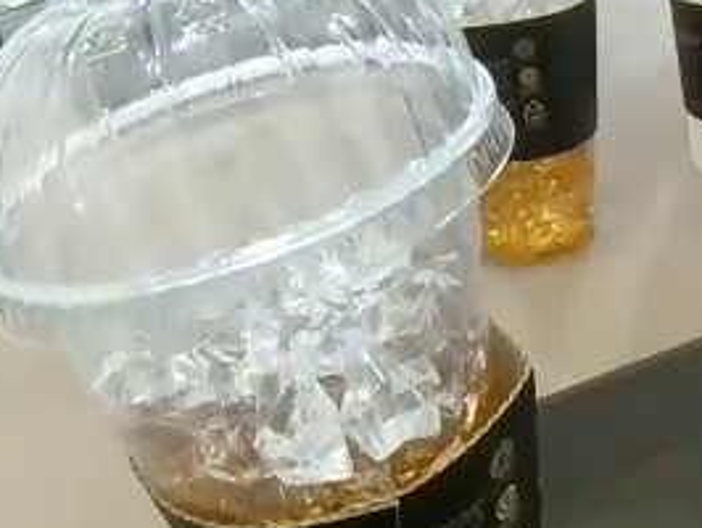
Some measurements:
Let me know the depth of the cup at column 299, row 326. Answer in inches. Leave out the unit.
5.2
Let me know the depth of the spot at column 19, row 122. Answer in inches. Leave out the unit.
5.4
Let me know the depth of the spot at column 186, row 341. Answer in inches. Leave out the unit.
5.1
Let me know the depth of the spot at column 54, row 389. Answer in inches. Leave out the unit.
15.9
